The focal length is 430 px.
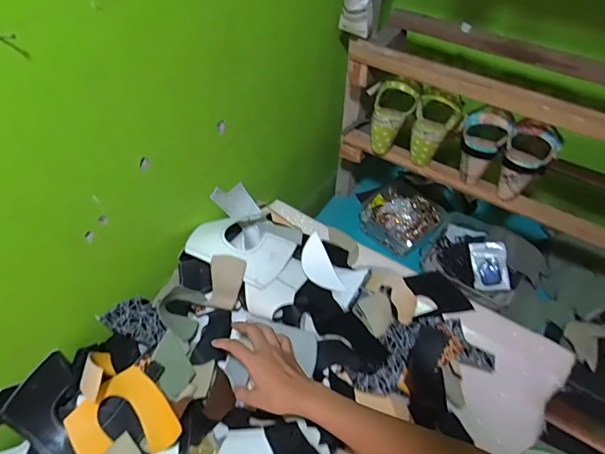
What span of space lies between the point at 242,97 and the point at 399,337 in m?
0.46

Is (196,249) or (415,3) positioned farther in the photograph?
(415,3)

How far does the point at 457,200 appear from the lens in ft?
3.66

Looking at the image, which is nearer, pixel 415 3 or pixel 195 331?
pixel 195 331

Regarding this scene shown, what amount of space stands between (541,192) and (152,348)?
1.01m

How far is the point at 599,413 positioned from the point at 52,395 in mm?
942

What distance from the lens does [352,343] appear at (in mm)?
641

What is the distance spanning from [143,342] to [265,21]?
0.53 metres

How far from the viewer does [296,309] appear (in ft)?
2.32

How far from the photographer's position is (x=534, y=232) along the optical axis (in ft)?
3.38

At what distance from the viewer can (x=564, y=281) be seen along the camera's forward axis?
3.079 ft

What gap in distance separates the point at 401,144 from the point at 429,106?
9.2 centimetres

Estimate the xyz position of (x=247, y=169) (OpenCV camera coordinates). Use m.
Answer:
(-0.104, -0.108, 0.795)

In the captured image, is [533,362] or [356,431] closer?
[356,431]

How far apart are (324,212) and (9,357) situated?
2.571 feet

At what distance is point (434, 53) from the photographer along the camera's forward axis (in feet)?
3.36

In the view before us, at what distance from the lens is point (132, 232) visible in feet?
2.02

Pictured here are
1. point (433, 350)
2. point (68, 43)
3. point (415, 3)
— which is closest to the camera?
point (68, 43)

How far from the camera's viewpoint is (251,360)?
558 mm

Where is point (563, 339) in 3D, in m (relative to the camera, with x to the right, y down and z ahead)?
(0.514, 0.222, 0.858)

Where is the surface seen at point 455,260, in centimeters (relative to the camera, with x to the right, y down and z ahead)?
(33.0, 7.3, 93.1)

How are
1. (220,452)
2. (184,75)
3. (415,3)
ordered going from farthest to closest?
(415,3), (220,452), (184,75)

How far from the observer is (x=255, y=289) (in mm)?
685
